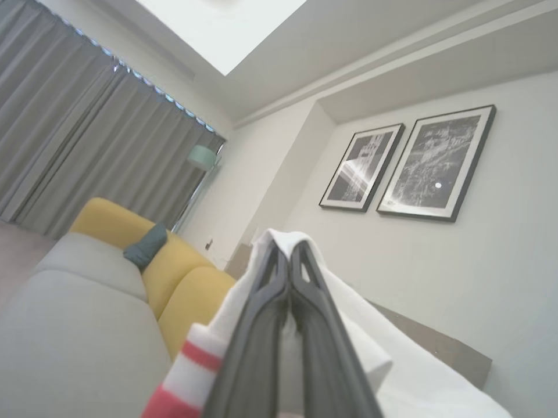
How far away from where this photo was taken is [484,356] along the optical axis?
783 millimetres

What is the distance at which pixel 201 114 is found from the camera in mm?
3767

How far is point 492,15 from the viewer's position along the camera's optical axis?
1269mm

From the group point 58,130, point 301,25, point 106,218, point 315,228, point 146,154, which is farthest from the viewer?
point 146,154

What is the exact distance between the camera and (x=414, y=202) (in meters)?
1.379

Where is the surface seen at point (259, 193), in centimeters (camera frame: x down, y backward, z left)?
(-11.8, -220.7, 14.8)

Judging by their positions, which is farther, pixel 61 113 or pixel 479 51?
pixel 61 113

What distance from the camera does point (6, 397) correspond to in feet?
1.701

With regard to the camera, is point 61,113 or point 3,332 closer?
point 3,332

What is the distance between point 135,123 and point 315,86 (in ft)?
7.410

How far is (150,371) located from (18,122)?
129.50 inches

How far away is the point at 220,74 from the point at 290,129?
51.92 inches

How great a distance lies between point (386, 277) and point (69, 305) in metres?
1.293

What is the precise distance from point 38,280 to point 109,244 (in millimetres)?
1379

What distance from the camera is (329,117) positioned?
2390mm

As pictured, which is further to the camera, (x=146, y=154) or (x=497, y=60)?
(x=146, y=154)

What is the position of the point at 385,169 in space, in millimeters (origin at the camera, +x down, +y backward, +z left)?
(-237, -1683, -632)

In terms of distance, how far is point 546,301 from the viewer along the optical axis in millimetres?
814

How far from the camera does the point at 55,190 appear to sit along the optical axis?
119.94 inches

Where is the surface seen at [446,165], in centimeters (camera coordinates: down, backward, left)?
(-21.4, -135.8, -81.3)

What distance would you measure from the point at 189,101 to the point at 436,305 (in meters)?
3.589

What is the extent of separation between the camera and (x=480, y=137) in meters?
1.289

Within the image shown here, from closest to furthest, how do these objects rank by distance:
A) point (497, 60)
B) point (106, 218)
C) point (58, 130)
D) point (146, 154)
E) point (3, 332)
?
point (3, 332), point (497, 60), point (106, 218), point (58, 130), point (146, 154)
